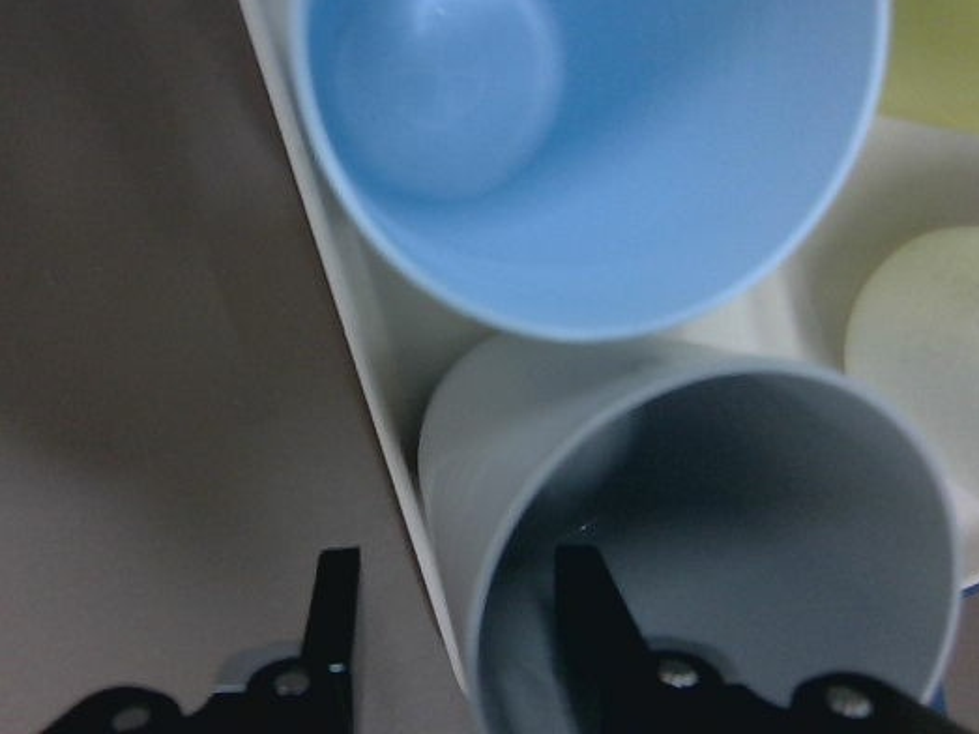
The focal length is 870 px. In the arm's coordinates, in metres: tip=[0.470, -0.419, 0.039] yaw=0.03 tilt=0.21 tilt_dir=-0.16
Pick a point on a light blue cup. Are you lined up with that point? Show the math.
Light blue cup: pixel (588, 55)
Spot straight below the gripper: (460, 599)
Error right in the image: about 0.032 m
Error up in the image: about 0.099 m
Image right, in the arm's axes = (cos(yaw), sin(yaw)) = (cos(0.03), sin(0.03)) = (1.000, 0.030)
Image up, in the arm's axes = (-sin(yaw), cos(yaw)) = (-0.030, 1.000)
Move = error right * image right + error up * image up = 0.032 * (1.000, 0.030) + 0.099 * (-0.030, 1.000) = (0.029, 0.100) m
Target = tip + move = (0.470, -0.419) + (0.029, 0.100) = (0.499, -0.319) m
Distance to move = sqrt(0.029^2 + 0.100^2) = 0.104 m
Lined up (within 0.02 m)? 0.104 >= 0.02, so no
